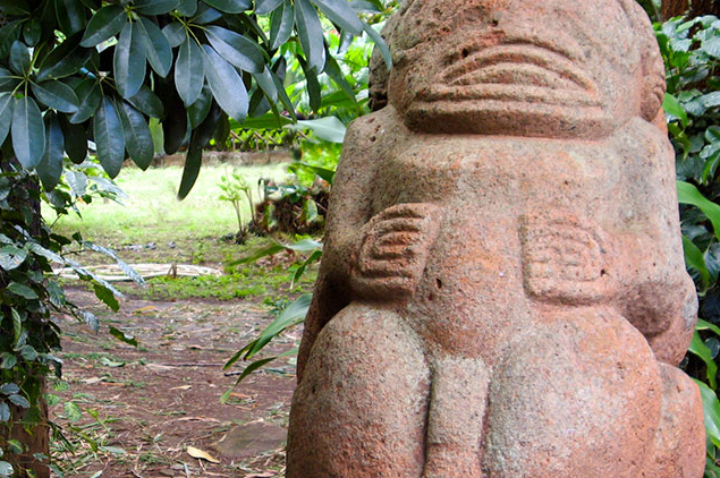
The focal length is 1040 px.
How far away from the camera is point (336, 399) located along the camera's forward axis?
2668mm

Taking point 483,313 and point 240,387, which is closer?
point 483,313

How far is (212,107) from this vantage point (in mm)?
2190

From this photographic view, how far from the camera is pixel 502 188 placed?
8.96 ft

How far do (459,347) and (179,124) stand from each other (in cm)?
94

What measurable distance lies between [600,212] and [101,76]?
55.6 inches

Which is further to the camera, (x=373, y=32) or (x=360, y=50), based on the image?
(x=360, y=50)

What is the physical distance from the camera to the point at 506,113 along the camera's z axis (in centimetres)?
276

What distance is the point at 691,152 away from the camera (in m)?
4.46

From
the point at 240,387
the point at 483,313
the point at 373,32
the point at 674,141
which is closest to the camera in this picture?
the point at 373,32

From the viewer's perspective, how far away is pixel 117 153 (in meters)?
1.97

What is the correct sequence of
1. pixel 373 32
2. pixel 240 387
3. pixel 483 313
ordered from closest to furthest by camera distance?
pixel 373 32, pixel 483 313, pixel 240 387

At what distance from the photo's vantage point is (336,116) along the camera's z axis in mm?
4723

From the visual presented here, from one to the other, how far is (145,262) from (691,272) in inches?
264

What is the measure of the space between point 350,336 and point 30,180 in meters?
1.27

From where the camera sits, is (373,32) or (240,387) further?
(240,387)

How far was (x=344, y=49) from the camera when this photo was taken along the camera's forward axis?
728 cm

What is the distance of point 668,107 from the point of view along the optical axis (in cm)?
419

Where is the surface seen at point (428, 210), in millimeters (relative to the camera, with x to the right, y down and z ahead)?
(178, -75, 2742)

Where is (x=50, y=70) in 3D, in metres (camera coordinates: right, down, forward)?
(-0.57, -0.31, 1.90)

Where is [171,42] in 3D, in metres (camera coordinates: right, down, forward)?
(-0.35, -0.37, 1.96)

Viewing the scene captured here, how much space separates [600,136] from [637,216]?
0.80 ft

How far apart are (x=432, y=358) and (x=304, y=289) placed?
243 inches
